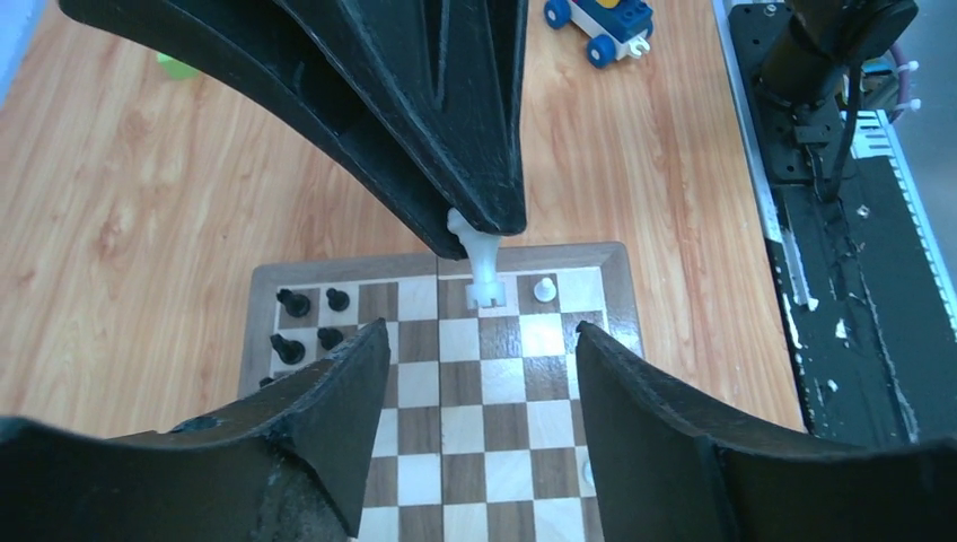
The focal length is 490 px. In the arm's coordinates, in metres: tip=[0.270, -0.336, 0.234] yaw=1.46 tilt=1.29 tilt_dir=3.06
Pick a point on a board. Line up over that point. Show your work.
Board: pixel (480, 477)
Spot straight below the gripper: (511, 413)
Offset right in the picture ~ -0.021 m
Offset up in the picture ~ -0.040 m
Picture right, in the arm's axes = (cos(yaw), sin(yaw)) = (cos(1.46), sin(1.46)) = (0.111, 0.994)
Picture up, in the arm's axes = (-sin(yaw), cos(yaw)) = (-0.994, 0.111)
Move = offset right * picture right + offset up * picture up = -0.021 * (0.111, 0.994) + (-0.040) * (-0.994, 0.111) = (0.037, -0.025) m
Goal = tip + move = (0.270, -0.336) + (0.037, -0.025) = (0.307, -0.361) m
Length of the move = sqrt(0.037**2 + (-0.025)**2) = 0.045 m
Lined up before moving (within 0.02 m)? 0.045 >= 0.02, so no
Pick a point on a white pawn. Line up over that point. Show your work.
White pawn: pixel (546, 290)
Spot straight below the gripper: (511, 413)
Offset right in the picture ~ 0.027 m
Offset up in the picture ~ 0.086 m
Picture right, in the arm's axes = (cos(yaw), sin(yaw)) = (cos(1.46), sin(1.46)) = (0.111, 0.994)
Picture up, in the arm's axes = (-sin(yaw), cos(yaw)) = (-0.994, 0.111)
Move = offset right * picture right + offset up * picture up = 0.027 * (0.111, 0.994) + 0.086 * (-0.994, 0.111) = (-0.082, 0.036) m
Goal = tip + move = (0.270, -0.336) + (-0.082, 0.036) = (0.188, -0.300) m
Length of the move = sqrt((-0.082)**2 + 0.036**2) = 0.090 m
Lined up before moving (within 0.02 m)? 0.090 >= 0.02, so no
